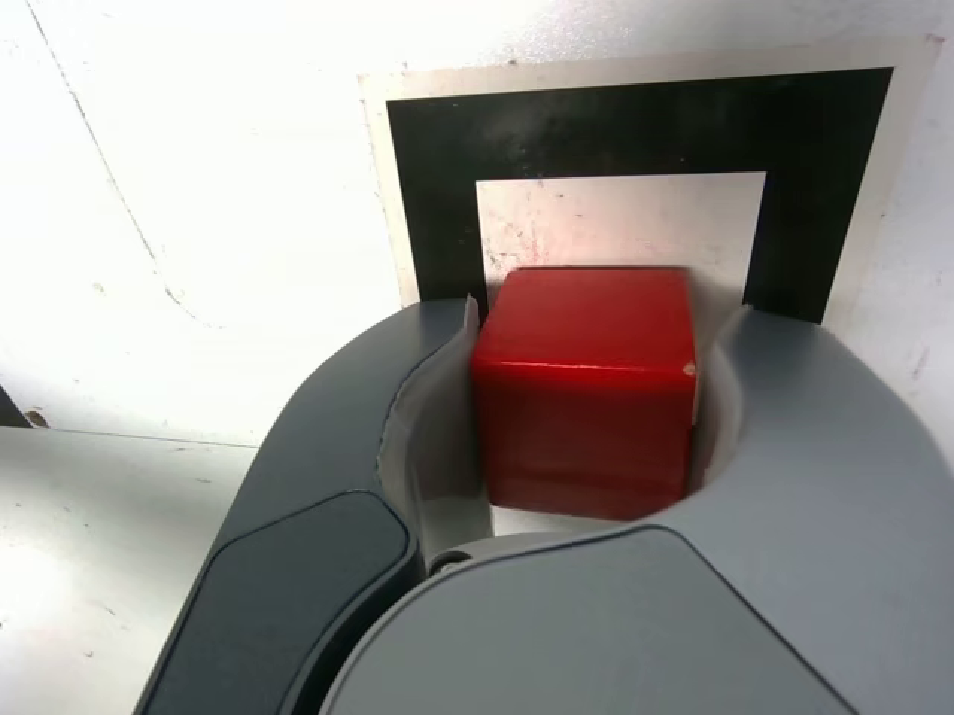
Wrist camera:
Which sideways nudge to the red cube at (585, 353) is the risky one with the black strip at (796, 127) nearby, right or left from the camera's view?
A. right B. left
A
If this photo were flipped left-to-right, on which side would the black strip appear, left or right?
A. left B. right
A
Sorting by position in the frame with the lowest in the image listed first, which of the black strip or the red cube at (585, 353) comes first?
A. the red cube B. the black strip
A
